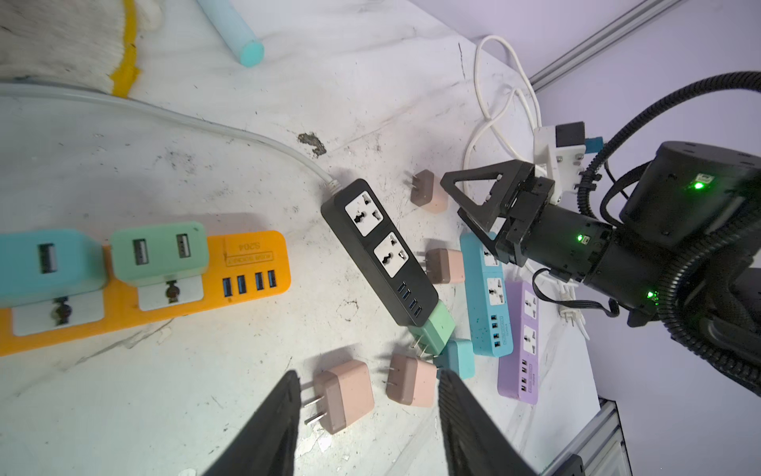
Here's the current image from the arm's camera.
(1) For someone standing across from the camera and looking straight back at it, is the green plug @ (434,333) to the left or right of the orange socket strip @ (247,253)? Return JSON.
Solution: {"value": "left"}
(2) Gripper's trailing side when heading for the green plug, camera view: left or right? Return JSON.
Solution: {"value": "left"}
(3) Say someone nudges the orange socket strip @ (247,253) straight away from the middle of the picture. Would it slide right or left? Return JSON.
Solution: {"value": "left"}
